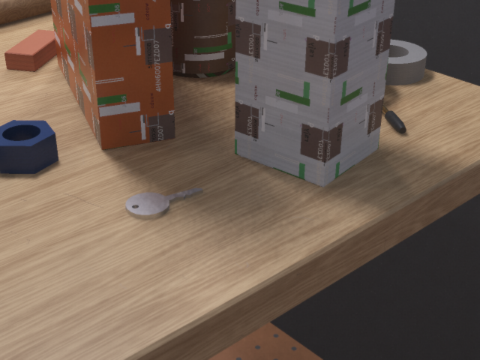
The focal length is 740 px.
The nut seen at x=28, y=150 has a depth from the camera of 18.5 inches.
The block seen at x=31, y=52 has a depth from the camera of 24.9 inches.
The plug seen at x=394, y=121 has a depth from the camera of 21.2 inches.
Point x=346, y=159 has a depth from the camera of 18.8 inches.
